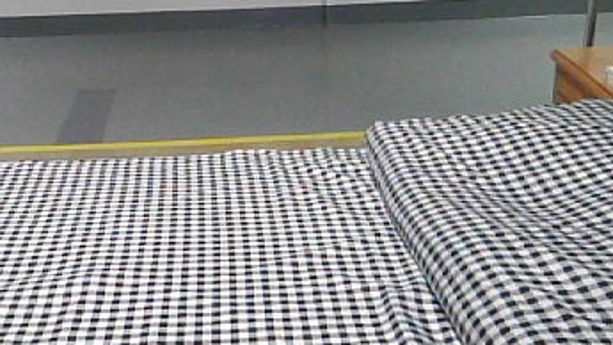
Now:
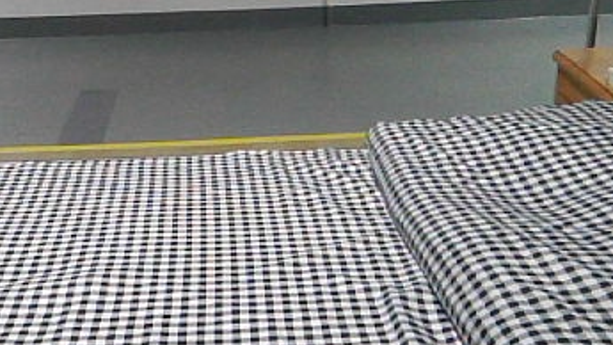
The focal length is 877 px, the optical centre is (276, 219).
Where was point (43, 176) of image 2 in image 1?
[40, 176]
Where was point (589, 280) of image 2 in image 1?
[587, 279]
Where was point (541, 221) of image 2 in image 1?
[539, 220]
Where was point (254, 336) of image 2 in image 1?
[253, 336]
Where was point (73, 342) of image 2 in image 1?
[71, 342]
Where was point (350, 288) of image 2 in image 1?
[349, 288]
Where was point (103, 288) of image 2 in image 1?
[101, 288]
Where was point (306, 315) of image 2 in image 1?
[304, 315]
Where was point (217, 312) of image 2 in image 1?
[215, 311]
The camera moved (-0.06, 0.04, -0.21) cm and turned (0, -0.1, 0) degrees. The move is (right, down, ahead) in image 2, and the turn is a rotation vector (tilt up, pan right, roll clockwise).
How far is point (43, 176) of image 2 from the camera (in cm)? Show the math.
Match in image 1: (40, 176)
Lens distortion: small
With the camera's turn undone = (40, 176) rotated by (0, 0.1, 0) degrees = (42, 176)
Parallax in x = 42 - 43 = -1 px, too small to triangulate
Depth by eye ≈ 145.6 cm
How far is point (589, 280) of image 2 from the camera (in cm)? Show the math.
Match in image 1: (587, 279)
Lens distortion: small
With the camera's turn undone = (587, 279) rotated by (0, 0.1, 0) degrees = (589, 279)
Parallax in y = 279 - 280 = -1 px, too small to triangulate
Depth by eye ≈ 93.6 cm
